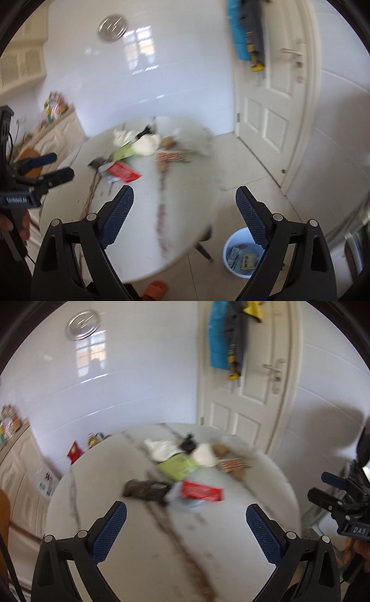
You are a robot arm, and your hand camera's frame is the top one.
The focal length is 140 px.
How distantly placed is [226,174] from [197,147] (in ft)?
3.077

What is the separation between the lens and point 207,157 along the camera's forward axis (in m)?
0.301

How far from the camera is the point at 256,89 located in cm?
97.5

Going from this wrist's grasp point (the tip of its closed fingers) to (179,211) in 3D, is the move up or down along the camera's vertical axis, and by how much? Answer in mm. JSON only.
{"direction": "down", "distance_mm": 60}

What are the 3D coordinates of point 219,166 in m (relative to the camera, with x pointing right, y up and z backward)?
(0.070, -0.033, -0.275)

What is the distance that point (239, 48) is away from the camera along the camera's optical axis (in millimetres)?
851

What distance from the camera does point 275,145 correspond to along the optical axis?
924 millimetres

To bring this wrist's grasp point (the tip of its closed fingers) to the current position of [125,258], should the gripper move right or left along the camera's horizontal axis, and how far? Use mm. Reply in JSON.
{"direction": "left", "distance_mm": 85}

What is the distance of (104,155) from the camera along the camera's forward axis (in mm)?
383

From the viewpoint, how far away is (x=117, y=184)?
27.7 cm

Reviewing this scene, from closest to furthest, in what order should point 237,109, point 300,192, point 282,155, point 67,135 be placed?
point 300,192 < point 282,155 < point 67,135 < point 237,109

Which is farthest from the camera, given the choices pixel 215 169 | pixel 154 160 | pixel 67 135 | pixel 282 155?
pixel 67 135

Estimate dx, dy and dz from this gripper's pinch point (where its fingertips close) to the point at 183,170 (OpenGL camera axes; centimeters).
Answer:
(-0.2, -0.4, -15.4)

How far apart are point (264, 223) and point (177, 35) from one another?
1.454 metres

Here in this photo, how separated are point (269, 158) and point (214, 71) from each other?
3.210 ft

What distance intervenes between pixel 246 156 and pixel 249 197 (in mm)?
1331

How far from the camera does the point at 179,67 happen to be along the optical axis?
1.199 m

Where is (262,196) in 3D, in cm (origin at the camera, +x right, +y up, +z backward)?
(59.4, -34.8, -91.9)

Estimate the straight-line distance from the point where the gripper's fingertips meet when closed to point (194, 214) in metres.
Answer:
0.096

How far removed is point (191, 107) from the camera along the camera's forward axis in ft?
4.732

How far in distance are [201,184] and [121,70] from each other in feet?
4.385

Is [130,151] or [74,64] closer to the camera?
[130,151]

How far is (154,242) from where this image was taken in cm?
17.1

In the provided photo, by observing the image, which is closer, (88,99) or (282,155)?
(282,155)

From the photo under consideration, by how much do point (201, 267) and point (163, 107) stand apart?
4.547ft

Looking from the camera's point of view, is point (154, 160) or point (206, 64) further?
point (206, 64)

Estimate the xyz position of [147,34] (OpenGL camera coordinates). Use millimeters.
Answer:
(-332, 1050, -963)
